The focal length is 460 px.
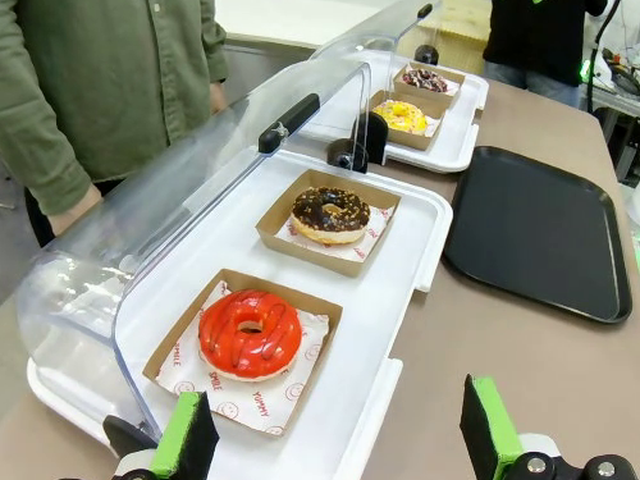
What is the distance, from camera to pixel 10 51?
0.413 m

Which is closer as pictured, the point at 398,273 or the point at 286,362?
the point at 286,362

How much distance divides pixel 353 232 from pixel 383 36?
331 mm

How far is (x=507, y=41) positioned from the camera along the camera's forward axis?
111.6cm

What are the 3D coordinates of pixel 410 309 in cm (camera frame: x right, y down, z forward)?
(9.6, 7.2, 47.7)

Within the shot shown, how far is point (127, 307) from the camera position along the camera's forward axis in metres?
0.448

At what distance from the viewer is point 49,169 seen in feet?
1.626

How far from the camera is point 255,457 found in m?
0.340

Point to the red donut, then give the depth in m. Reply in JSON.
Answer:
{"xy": [251, 330], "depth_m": 0.405}

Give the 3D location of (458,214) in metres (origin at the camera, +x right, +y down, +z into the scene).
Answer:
(0.188, -0.036, 0.606)

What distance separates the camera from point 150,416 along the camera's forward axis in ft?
0.929

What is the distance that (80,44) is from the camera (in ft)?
1.629

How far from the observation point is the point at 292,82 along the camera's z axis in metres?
0.400

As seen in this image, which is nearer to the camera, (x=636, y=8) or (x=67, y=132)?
(x=67, y=132)

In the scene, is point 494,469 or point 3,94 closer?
point 494,469

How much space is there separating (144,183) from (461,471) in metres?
0.331

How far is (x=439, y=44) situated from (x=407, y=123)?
2.350 feet

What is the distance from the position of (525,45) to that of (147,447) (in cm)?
124.4
